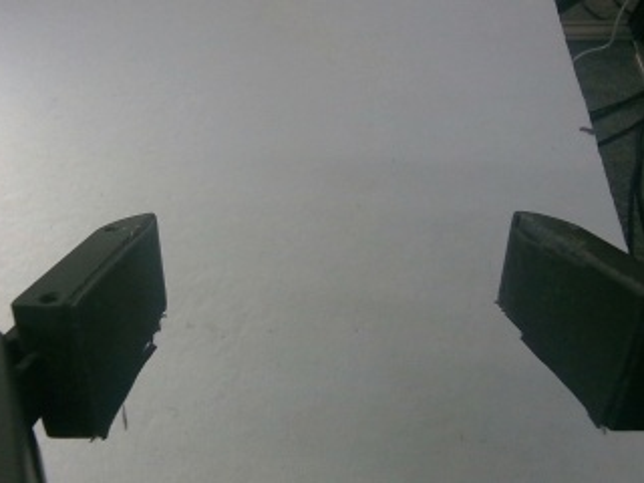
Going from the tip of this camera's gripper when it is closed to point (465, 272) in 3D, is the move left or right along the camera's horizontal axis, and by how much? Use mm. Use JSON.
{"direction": "right", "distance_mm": 45}

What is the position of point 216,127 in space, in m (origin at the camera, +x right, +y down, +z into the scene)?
(-0.047, -0.050, 0.191)

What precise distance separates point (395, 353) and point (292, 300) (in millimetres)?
38

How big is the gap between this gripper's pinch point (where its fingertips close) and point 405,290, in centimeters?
4.5

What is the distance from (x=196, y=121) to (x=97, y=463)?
0.14 meters

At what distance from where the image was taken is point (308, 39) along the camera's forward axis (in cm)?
21.9

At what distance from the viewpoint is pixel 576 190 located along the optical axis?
0.17 metres

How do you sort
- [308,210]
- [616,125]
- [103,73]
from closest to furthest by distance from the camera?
[308,210], [103,73], [616,125]

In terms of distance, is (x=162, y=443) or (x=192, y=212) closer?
(x=162, y=443)

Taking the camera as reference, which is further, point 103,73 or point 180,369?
point 103,73

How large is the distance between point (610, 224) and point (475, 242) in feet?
0.16

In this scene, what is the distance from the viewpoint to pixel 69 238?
0.545ft

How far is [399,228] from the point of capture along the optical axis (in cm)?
16.2

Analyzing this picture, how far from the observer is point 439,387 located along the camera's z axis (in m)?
0.13

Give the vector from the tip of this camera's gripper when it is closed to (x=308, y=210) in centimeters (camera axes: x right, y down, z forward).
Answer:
(-0.9, -1.8, 5.5)

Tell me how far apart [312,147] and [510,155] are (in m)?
0.08

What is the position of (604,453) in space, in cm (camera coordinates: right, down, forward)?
(7.7, 5.8, 12.2)

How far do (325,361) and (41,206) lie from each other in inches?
5.25

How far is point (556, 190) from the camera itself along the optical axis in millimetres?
167

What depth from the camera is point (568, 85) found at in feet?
0.63

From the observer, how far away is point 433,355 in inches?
5.43

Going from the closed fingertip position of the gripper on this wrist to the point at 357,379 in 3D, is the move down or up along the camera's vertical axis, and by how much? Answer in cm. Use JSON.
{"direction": "down", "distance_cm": 3.6}

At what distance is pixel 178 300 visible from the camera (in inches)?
5.94

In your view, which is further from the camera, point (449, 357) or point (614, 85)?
point (614, 85)

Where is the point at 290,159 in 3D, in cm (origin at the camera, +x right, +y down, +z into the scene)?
(-1.3, -3.4, 18.0)

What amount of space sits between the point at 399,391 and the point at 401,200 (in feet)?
0.23

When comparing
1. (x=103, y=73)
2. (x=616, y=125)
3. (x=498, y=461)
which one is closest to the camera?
(x=498, y=461)
